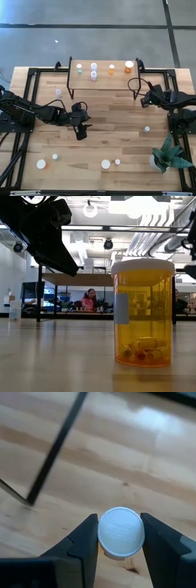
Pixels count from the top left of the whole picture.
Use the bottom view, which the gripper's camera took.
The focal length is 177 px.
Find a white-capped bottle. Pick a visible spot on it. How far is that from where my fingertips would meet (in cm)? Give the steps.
Where the fingertips would meet: at (120, 520), depth: about 10.9 cm
White-capped bottle: at (120, 532), depth: about 9.6 cm
Forward = object depth - fingertip depth = 9.6 - 10.9 = -1.3 cm
Right of the fingertips: about -0.1 cm
Down from the fingertips: about 0.4 cm
Straight-line distance = sqrt(forward^2 + right^2 + down^2) = sqrt((-1.3)^2 + (-0.1)^2 + 0.4^2) = 1.4 cm
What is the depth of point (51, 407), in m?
0.227
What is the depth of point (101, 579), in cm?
17.1
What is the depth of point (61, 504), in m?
0.189
